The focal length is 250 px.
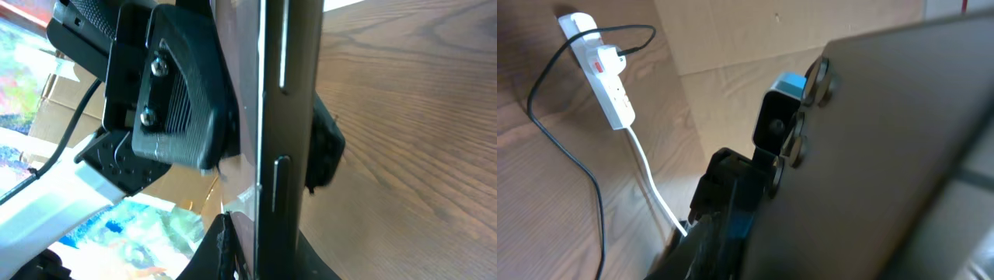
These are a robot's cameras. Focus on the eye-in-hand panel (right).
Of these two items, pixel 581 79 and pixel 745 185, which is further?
pixel 581 79

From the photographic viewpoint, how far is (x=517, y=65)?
322mm

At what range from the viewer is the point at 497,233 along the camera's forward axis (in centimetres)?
27.1

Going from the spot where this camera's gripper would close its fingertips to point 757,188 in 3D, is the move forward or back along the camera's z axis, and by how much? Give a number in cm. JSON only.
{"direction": "forward", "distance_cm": 4.8}

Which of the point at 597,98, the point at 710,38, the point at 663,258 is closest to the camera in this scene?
the point at 597,98

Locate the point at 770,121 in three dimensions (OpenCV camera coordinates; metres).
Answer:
(0.012, -0.010, 0.134)

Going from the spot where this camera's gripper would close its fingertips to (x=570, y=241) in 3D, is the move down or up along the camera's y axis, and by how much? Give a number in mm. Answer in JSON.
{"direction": "down", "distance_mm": 110}

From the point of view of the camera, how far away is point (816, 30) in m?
0.763

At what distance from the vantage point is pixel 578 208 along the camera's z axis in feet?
1.235

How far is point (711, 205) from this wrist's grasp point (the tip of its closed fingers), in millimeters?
87

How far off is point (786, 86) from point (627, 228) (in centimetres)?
47.5

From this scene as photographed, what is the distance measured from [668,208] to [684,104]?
38.9cm

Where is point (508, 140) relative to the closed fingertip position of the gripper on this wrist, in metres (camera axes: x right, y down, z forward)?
(-0.283, -0.033, 0.201)

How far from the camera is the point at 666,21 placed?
796 millimetres

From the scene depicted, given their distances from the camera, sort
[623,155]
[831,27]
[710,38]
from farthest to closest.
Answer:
[710,38] → [831,27] → [623,155]

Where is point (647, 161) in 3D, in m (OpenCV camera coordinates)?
(-0.235, 0.049, 0.590)

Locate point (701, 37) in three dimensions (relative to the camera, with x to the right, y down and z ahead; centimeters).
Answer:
(-14.8, -32.9, 80.9)

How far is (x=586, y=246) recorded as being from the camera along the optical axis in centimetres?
38.0

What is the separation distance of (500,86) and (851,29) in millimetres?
803

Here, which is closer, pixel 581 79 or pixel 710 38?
pixel 581 79

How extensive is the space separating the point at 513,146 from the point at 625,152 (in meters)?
0.215

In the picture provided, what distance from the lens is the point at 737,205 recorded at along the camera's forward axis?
125 millimetres

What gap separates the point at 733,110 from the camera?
36.26 inches

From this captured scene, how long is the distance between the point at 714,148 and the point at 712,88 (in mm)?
243

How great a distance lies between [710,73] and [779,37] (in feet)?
0.834

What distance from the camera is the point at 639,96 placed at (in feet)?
1.979

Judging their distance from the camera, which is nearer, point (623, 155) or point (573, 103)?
point (573, 103)
